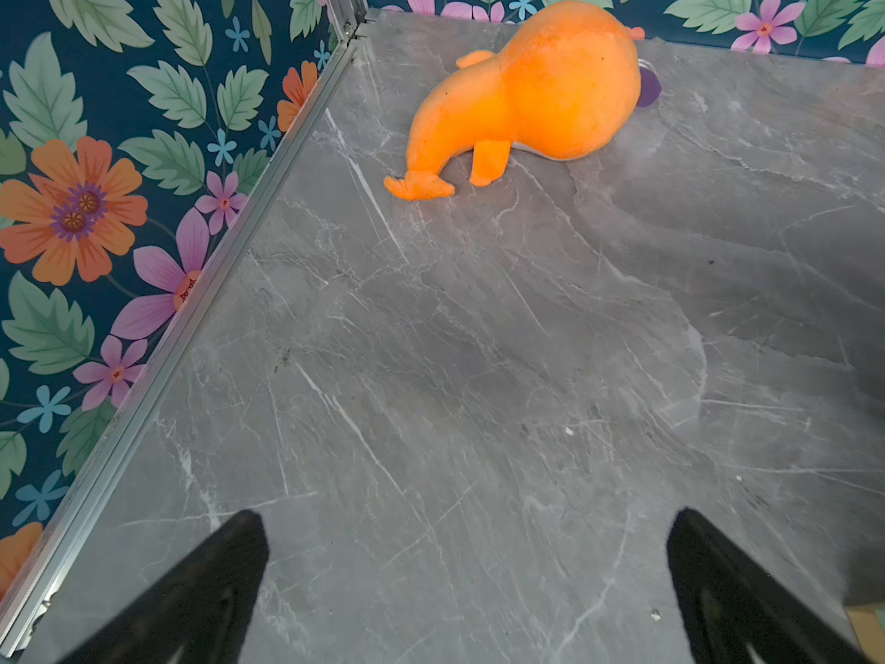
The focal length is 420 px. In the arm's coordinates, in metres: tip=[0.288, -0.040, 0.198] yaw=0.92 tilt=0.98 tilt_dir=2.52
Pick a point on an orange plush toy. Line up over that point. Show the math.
Orange plush toy: pixel (544, 97)
Going straight down, the gripper lands at: (488, 537)
Gap right in the picture: about 0.052 m
Gap up in the picture: about 0.277 m
Picture right, in the arm's axes = (cos(yaw), sin(yaw)) = (cos(0.92), sin(0.92)) = (0.606, 0.796)
Picture up, in the arm's axes = (-sin(yaw), cos(yaw)) = (-0.796, 0.606)
Move = gap right * picture right + gap up * picture up = 0.052 * (0.606, 0.796) + 0.277 * (-0.796, 0.606) = (-0.189, 0.209) m
Goal = tip + move = (0.288, -0.040) + (-0.189, 0.209) = (0.099, 0.169) m
Length of the move = sqrt((-0.189)^2 + 0.209^2) = 0.282 m
Lined up before moving (within 0.02 m)? 0.282 >= 0.02, so no
